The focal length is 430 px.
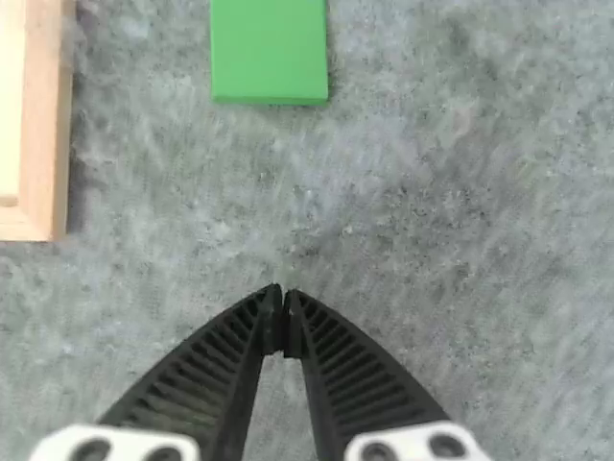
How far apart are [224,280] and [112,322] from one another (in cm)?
3.6

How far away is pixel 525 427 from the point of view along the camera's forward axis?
15.0cm

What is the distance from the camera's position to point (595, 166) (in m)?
0.15

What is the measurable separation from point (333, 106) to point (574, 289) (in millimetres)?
104

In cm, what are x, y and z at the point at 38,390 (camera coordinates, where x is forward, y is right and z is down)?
(13.0, -7.9, 4.9)

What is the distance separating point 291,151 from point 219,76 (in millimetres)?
31

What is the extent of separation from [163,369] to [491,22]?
145mm

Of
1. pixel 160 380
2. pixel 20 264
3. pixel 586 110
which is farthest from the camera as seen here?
pixel 586 110

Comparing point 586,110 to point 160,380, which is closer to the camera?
point 160,380

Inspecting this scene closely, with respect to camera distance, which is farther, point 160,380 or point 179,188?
point 179,188

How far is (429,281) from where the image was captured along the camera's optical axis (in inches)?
5.72

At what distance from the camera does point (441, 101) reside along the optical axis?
14.5 cm

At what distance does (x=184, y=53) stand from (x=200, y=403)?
10.3 cm

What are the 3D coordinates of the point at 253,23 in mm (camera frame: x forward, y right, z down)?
(130, -14, -60)

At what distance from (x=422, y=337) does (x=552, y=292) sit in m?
0.05

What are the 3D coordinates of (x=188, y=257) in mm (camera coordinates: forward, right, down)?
(136, -35, 10)

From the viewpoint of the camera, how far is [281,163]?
0.456 feet

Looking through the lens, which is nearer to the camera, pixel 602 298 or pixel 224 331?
pixel 224 331

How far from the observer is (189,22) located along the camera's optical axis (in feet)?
0.45

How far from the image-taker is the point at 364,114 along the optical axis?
14.2 cm

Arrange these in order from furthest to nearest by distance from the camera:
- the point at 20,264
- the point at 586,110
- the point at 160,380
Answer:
the point at 586,110, the point at 20,264, the point at 160,380

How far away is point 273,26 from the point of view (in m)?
0.13

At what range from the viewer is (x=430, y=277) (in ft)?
0.48
